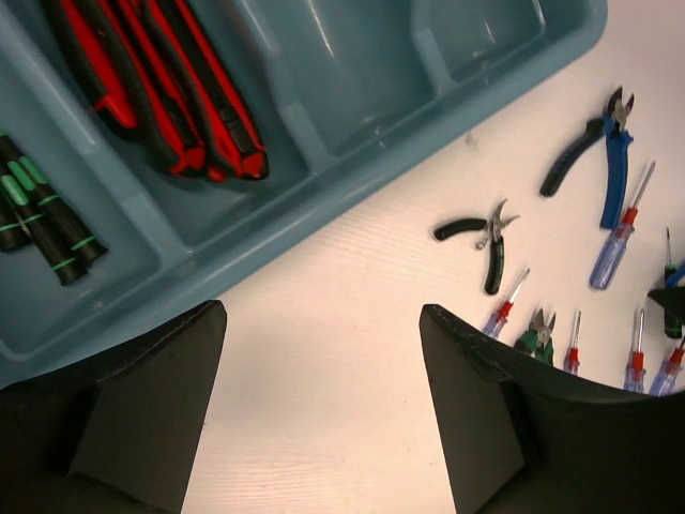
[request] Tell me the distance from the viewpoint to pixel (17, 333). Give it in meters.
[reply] 0.276 m
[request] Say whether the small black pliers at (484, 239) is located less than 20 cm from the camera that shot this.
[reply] no
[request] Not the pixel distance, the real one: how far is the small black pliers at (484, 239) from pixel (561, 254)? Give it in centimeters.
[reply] 11.0 cm
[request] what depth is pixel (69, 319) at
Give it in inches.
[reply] 11.0 in
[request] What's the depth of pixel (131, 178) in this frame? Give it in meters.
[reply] 0.250 m
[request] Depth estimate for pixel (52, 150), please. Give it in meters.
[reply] 0.272 m
